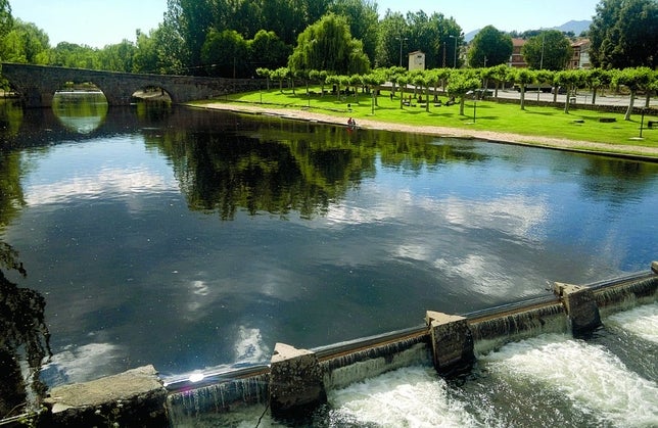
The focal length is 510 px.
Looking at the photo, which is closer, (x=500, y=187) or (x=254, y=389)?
(x=254, y=389)

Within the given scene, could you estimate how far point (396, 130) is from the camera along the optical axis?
7181cm

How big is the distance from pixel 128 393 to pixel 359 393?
6.28 m

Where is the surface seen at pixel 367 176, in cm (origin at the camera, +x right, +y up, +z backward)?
(313, 309, -4178)

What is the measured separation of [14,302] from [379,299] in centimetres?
1353

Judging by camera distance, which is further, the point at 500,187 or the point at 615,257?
the point at 500,187

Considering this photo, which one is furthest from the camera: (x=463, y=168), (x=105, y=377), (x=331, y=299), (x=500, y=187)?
(x=463, y=168)

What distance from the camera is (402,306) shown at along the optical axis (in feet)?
62.0

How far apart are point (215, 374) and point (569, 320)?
1244 cm

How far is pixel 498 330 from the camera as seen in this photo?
56.6 ft

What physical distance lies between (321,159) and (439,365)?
3430cm

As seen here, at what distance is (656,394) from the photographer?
1494 cm

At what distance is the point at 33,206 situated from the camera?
103 feet

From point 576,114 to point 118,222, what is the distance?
72467 millimetres

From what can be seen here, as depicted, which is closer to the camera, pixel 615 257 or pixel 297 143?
pixel 615 257

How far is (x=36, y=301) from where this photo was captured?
1886 cm

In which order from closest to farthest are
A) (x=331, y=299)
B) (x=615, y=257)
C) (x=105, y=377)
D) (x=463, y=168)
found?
(x=105, y=377)
(x=331, y=299)
(x=615, y=257)
(x=463, y=168)

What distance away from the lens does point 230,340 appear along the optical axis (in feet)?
54.4

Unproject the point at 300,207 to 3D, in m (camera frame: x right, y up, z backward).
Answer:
(-1.75, 0.38, -31.84)

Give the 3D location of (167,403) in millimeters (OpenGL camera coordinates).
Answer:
(-4162, -4884, -13133)

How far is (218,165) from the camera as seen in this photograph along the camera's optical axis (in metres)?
45.3

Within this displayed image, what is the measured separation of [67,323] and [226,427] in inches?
301

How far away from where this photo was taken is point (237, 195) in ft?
114
